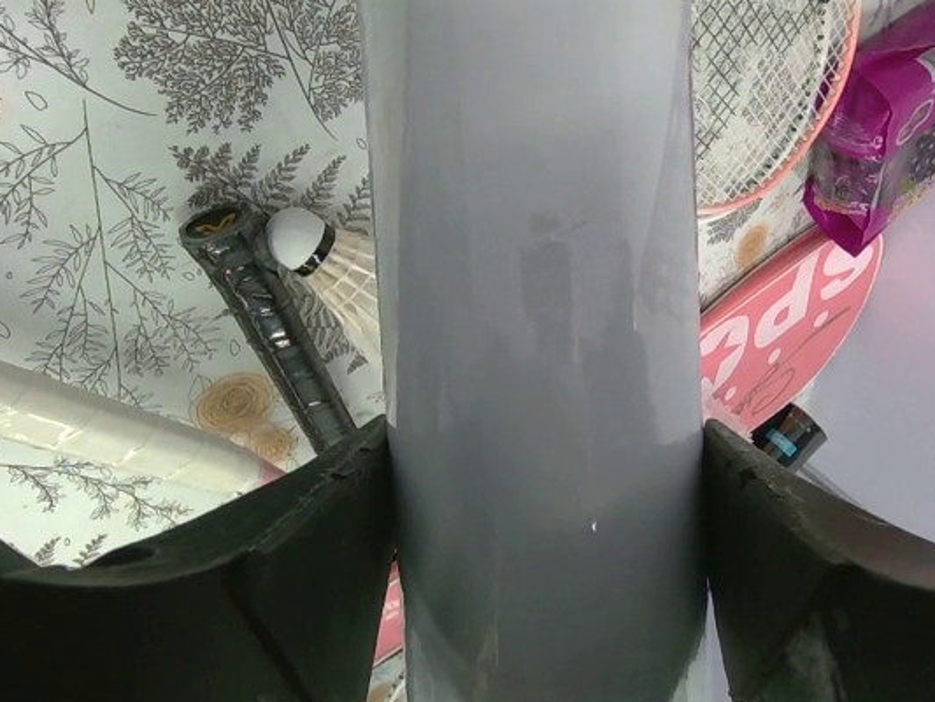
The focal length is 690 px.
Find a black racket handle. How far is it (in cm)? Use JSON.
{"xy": [225, 237], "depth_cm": 26.9}
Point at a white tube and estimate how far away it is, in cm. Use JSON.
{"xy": [46, 413], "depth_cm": 24.4}
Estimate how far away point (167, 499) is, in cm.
35.3
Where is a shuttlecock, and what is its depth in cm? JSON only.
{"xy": [334, 262], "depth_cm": 30.2}
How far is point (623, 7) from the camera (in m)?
0.11
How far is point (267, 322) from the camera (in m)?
0.30
